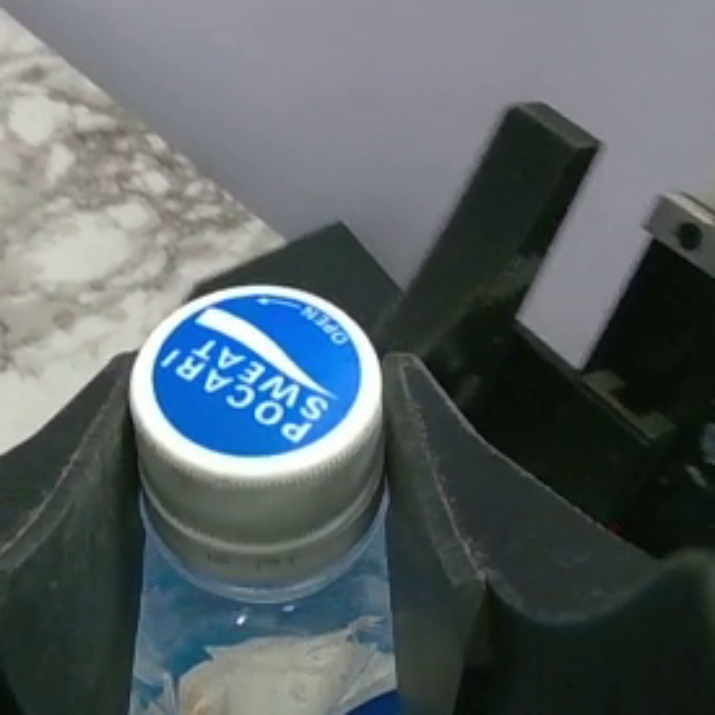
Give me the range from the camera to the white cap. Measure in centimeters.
11.9 cm

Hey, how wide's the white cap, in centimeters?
2.8 cm

